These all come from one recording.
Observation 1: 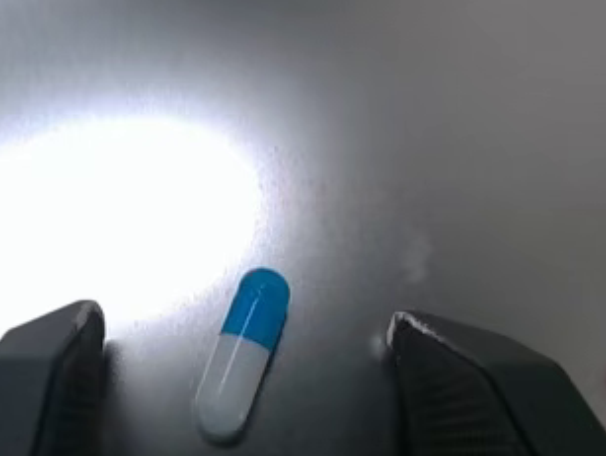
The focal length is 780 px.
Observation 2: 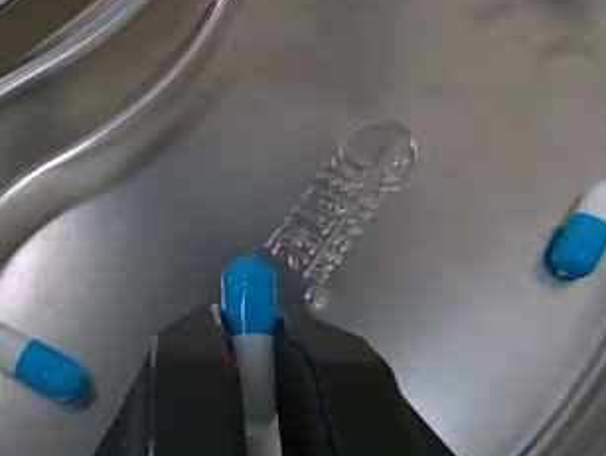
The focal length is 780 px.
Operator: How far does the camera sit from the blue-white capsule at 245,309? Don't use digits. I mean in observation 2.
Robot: Eleven centimetres
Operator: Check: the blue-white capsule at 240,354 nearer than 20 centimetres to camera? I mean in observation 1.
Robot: Yes
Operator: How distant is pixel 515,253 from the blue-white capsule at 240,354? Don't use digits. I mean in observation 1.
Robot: Five centimetres
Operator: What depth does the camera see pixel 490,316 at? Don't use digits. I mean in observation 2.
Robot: Fourteen centimetres
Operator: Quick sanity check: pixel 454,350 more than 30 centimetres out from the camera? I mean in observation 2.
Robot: No
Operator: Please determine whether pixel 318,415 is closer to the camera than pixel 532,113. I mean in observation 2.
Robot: Yes
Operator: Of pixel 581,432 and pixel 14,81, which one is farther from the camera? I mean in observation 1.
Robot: Pixel 14,81
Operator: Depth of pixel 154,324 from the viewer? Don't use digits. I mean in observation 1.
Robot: Eleven centimetres
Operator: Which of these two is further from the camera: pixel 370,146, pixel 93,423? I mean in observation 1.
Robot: Pixel 370,146
